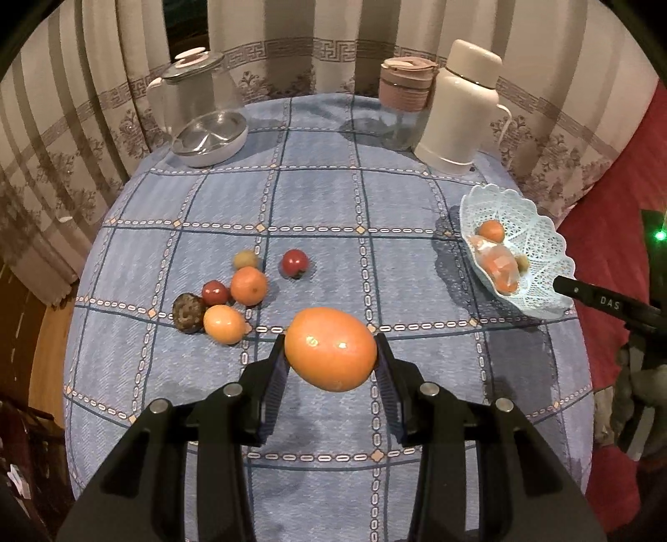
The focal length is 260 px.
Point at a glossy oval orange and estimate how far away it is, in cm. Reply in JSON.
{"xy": [329, 349], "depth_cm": 9.6}
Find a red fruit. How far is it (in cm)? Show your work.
Pixel: (295, 262)
Edge pixels: (290, 276), (299, 250)
Span in the image = √((299 − 290)² + (276 − 250)²) = 28 px
Actual span ≈ 3.0 cm
Depth = focal length × actual span / span in the image = 260 × 3.0 / 28 = 27.9 cm
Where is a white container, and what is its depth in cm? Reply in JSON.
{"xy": [464, 104], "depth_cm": 29.3}
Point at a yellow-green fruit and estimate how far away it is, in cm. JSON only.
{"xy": [246, 258], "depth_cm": 27.2}
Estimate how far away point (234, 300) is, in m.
0.268
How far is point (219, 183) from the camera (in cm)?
35.7
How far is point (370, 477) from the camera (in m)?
0.179
